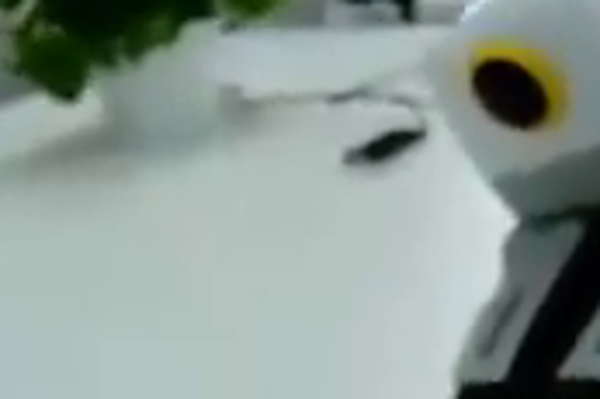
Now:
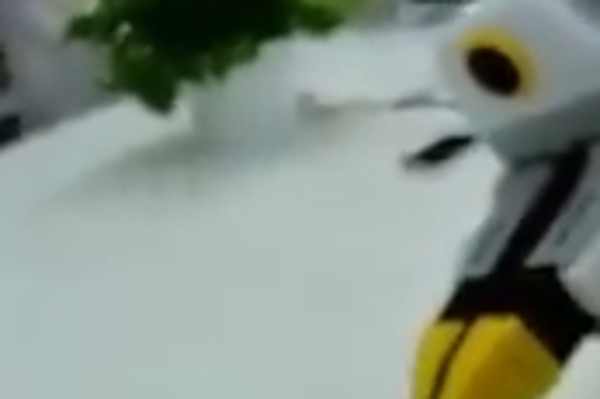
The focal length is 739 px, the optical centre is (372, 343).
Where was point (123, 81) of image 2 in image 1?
[29, 63]
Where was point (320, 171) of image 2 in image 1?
[246, 169]
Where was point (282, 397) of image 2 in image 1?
out of view
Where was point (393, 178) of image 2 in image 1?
[330, 177]
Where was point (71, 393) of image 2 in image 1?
out of view
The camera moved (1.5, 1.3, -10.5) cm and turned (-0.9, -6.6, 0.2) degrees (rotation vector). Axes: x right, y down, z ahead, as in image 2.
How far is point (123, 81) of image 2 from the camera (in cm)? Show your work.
Match in image 1: (29, 63)
Lens distortion: too large to triangulate
Depth ≈ 81.9 cm
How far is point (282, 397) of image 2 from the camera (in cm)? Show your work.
Match in image 1: out of view, so can't triangulate
Depth ≈ 39.2 cm
